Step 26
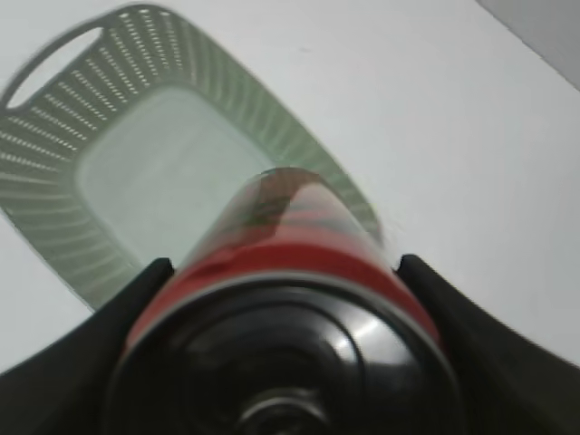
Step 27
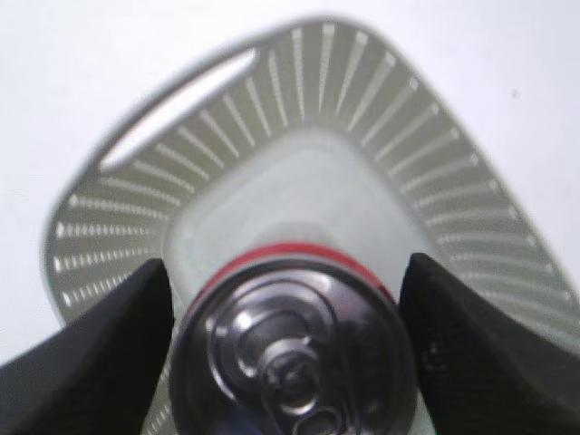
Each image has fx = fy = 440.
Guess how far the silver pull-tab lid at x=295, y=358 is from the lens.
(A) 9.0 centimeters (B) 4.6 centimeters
(A) 9.0 centimeters
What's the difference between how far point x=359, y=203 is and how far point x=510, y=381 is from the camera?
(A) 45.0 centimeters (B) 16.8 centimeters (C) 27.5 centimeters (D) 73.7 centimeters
(B) 16.8 centimeters
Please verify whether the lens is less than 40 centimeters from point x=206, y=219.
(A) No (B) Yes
(B) Yes
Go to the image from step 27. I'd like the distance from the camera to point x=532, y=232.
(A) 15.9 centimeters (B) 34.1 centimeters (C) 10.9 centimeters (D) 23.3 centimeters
(D) 23.3 centimeters
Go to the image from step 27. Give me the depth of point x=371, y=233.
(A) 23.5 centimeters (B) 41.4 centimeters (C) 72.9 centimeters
(A) 23.5 centimeters
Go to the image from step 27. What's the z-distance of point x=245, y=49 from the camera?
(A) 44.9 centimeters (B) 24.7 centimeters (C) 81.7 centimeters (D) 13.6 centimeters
(B) 24.7 centimeters
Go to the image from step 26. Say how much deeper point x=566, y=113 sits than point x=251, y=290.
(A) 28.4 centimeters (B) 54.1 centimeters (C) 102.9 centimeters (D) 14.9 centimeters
(A) 28.4 centimeters
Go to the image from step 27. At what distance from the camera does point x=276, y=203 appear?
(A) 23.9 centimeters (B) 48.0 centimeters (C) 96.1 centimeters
(A) 23.9 centimeters
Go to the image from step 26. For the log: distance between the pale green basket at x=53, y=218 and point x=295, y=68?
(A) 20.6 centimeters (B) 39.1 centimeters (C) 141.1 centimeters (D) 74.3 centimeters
(A) 20.6 centimeters
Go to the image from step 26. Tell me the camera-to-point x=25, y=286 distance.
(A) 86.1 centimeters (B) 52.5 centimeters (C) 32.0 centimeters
(C) 32.0 centimeters
